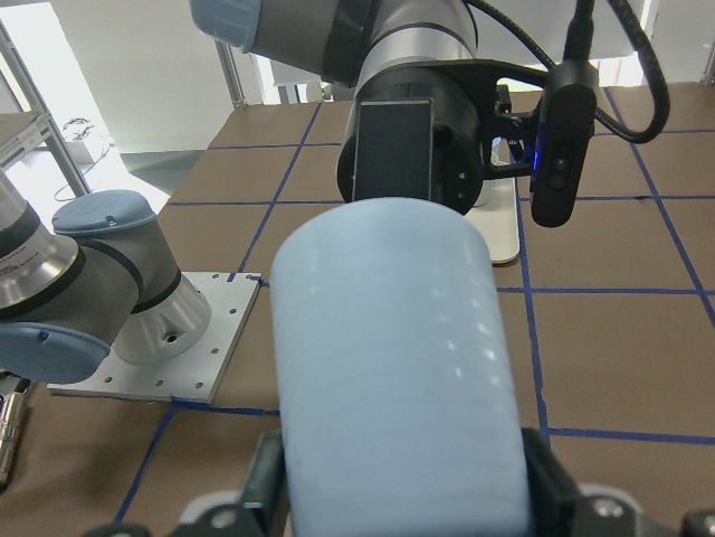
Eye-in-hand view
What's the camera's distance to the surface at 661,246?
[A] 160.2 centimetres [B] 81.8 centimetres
[B] 81.8 centimetres
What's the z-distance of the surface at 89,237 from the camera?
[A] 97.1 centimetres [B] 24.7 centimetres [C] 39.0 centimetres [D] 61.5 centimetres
[D] 61.5 centimetres
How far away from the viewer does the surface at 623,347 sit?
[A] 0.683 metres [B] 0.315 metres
[A] 0.683 metres
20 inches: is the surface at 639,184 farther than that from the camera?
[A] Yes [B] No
[A] Yes
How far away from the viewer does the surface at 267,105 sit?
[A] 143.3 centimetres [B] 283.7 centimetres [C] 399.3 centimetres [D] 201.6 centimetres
[A] 143.3 centimetres
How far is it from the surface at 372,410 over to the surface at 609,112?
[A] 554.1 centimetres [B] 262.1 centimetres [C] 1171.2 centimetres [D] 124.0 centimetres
[D] 124.0 centimetres
